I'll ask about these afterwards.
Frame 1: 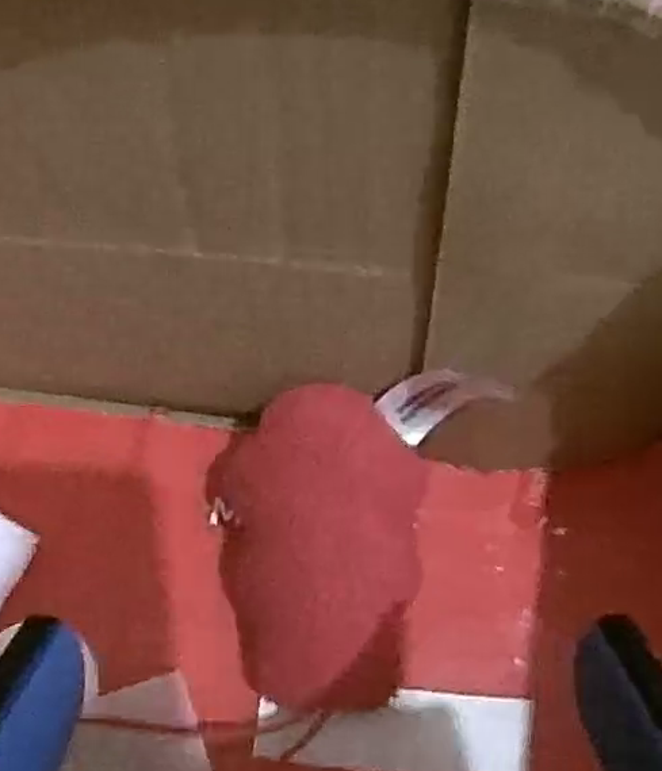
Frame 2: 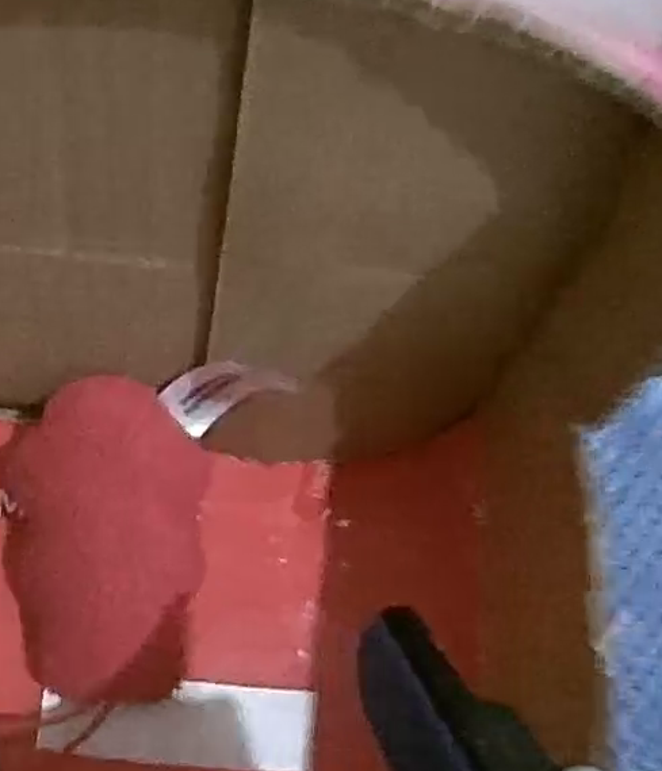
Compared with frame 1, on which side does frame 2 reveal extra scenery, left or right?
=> right
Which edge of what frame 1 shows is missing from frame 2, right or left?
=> left
